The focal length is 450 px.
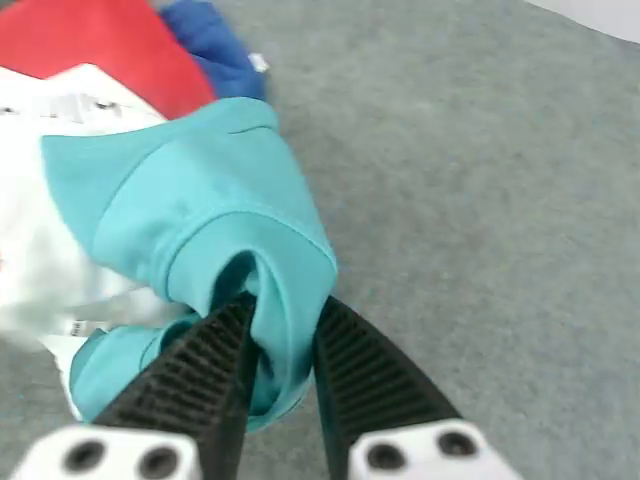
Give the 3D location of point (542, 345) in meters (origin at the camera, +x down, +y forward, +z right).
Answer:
(0.097, 0.396, 0.198)

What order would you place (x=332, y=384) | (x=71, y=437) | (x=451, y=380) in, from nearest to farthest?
1. (x=71, y=437)
2. (x=332, y=384)
3. (x=451, y=380)

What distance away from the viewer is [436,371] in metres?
0.364

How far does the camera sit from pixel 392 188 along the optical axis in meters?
0.382

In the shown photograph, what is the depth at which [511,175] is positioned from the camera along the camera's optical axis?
0.419 metres

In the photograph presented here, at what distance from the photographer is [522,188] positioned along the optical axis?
420 mm

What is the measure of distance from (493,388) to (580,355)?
0.096m

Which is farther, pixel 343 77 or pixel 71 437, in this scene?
pixel 343 77

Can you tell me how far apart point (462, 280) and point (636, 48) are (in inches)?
13.72

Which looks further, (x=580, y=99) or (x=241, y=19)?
(x=580, y=99)

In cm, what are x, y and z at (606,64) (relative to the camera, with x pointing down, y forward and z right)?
(-17.7, 47.6, 30.6)

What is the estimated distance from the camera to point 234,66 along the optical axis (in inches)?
13.55

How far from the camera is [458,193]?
1.311 ft

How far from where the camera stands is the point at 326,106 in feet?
1.242

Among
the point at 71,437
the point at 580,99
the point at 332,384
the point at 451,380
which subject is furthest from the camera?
the point at 580,99

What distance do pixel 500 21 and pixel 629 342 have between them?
1.081 ft

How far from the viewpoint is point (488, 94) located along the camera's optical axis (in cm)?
42.8

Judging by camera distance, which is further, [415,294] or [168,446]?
[415,294]

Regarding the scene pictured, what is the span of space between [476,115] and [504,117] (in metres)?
0.030

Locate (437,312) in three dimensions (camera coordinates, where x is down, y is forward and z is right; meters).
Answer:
(0.065, 0.374, 0.101)

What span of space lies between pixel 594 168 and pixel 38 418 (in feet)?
1.670

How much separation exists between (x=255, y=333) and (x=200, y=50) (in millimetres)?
282

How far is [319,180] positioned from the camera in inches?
14.37
